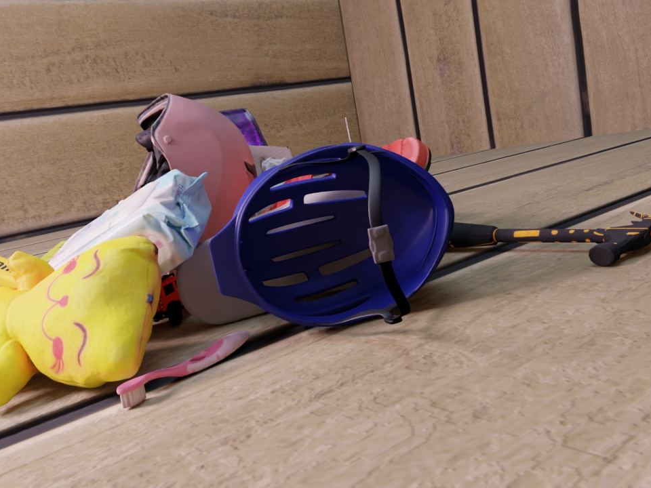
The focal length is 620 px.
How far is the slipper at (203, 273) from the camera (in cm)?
64.1
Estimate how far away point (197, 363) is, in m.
0.459
